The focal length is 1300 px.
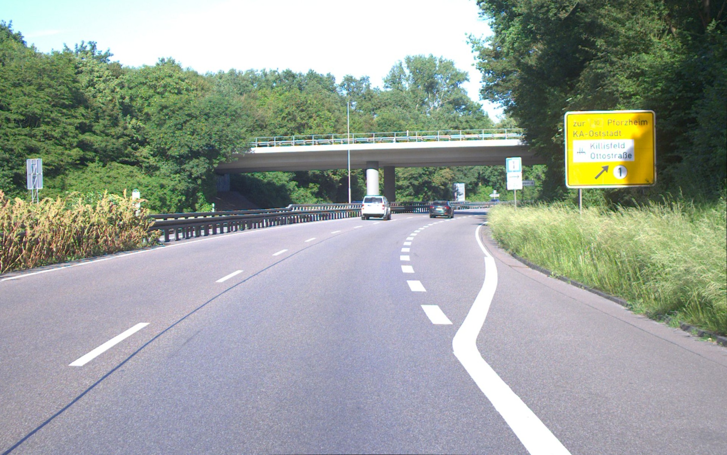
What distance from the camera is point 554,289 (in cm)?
2082

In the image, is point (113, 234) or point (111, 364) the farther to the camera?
point (113, 234)

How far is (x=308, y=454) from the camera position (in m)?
7.45

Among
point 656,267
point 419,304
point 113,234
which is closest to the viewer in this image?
point 419,304

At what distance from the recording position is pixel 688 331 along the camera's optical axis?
584 inches

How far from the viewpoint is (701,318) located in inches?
630

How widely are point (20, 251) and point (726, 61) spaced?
1843 centimetres

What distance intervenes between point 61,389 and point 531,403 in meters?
3.46

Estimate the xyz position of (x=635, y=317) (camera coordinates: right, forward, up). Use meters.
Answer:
(3.48, 16.49, -1.19)

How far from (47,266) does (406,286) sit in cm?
663

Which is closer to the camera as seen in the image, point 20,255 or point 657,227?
point 657,227

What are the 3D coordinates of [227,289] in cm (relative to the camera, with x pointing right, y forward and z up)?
(-200, 1944, -98)

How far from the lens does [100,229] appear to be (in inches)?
1283

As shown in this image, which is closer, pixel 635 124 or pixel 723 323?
pixel 723 323

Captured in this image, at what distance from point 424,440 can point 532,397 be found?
1976mm

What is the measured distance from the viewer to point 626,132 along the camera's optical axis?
36525mm

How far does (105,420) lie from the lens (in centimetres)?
838

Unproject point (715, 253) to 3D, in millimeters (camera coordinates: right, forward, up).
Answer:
(4101, 14992, -354)

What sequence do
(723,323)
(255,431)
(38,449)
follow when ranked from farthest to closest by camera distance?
(723,323)
(255,431)
(38,449)

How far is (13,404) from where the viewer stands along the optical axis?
8.84 m

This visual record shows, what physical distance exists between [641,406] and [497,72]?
7134 centimetres

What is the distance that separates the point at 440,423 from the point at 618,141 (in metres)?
29.0

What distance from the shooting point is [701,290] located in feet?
53.2
